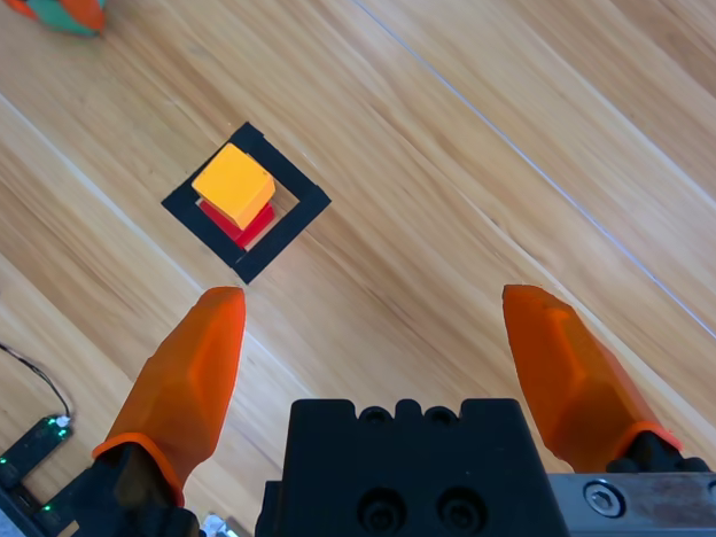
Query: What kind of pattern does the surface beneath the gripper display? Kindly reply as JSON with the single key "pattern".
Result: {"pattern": "wood grain"}
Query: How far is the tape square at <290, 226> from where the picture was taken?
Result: 387mm
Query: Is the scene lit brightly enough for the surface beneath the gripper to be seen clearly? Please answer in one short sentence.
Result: Yes, the scene is brightly lit and the surface is clearly visible.
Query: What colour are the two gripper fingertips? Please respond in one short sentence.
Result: The two gripper fingertips are orange.
